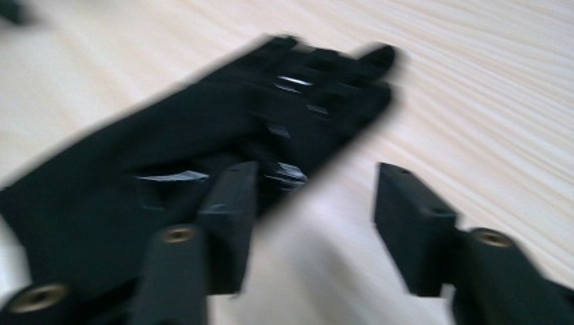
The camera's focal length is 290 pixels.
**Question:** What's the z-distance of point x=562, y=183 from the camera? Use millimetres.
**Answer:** Approx. 152mm.

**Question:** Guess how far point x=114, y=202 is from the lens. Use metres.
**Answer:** Approx. 0.108m.

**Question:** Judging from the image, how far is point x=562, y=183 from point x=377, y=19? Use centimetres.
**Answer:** Approx. 15.6cm.

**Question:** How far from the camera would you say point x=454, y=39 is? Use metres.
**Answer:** Approx. 0.209m.

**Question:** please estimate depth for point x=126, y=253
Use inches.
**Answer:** Approx. 3.7in.

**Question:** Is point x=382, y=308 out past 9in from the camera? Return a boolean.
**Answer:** False

